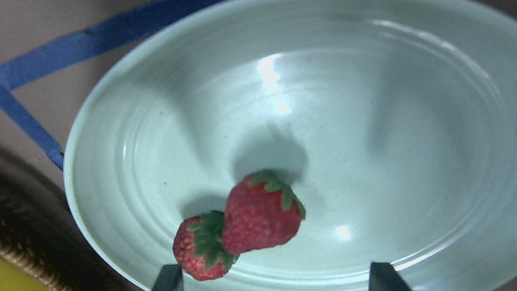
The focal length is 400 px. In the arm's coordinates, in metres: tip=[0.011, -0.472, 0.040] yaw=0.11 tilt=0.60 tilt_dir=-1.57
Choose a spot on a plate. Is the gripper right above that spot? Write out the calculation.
Plate: at (370, 91)
Spot straight below the gripper: (277, 245)
Gap right in the picture: about 0.029 m
Gap up in the picture: about 0.063 m
Picture right, in the arm's axes = (cos(yaw), sin(yaw)) = (cos(0.11), sin(0.11)) = (0.994, 0.110)
Picture up, in the arm's axes = (-sin(yaw), cos(yaw)) = (-0.110, 0.994)
Move = gap right * picture right + gap up * picture up = 0.029 * (0.994, 0.110) + 0.063 * (-0.110, 0.994) = (0.022, 0.066) m
Target = tip + move = (0.011, -0.472) + (0.022, 0.066) = (0.033, -0.406) m
Distance to move = sqrt(0.022^2 + 0.066^2) = 0.070 m
Lined up (within 0.02 m)? 0.070 >= 0.02, so no
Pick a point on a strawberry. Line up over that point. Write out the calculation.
Strawberry: at (264, 211)
Spot straight below the gripper: (277, 245)
Gap right in the picture: about -0.005 m
Gap up in the picture: about 0.017 m
Picture right, in the arm's axes = (cos(yaw), sin(yaw)) = (cos(0.11), sin(0.11)) = (0.994, 0.110)
Picture up, in the arm's axes = (-sin(yaw), cos(yaw)) = (-0.110, 0.994)
Move = gap right * picture right + gap up * picture up = -0.005 * (0.994, 0.110) + 0.017 * (-0.110, 0.994) = (-0.007, 0.016) m
Target = tip + move = (0.011, -0.472) + (-0.007, 0.016) = (0.004, -0.456) m
Distance to move = sqrt((-0.007)^2 + 0.016^2) = 0.017 m
Lined up already (within 0.02 m)? 0.017 < 0.02, so yes
